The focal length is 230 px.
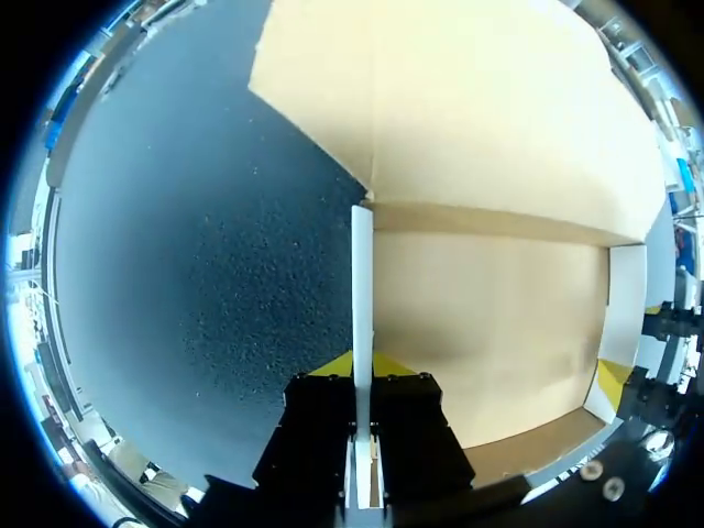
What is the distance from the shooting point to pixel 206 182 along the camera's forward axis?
0.350 feet

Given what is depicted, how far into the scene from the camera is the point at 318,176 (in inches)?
4.14

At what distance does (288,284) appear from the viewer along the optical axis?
0.107 metres

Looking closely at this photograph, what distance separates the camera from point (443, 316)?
106mm

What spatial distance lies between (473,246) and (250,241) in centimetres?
11.2

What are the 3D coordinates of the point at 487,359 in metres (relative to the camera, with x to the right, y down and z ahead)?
(0.068, 0.047, 0.106)

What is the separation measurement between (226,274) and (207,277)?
1.4cm

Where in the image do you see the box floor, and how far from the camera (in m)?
[485, 329], 0.105 m

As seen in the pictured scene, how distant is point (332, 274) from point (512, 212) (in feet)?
0.327

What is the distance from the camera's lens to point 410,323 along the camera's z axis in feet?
0.349

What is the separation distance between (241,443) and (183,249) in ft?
0.452

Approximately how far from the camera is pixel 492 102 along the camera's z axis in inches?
3.95

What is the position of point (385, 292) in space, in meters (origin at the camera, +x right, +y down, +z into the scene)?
(0.011, 0.009, 0.106)

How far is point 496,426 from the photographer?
105mm

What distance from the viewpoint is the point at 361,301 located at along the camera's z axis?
78 mm
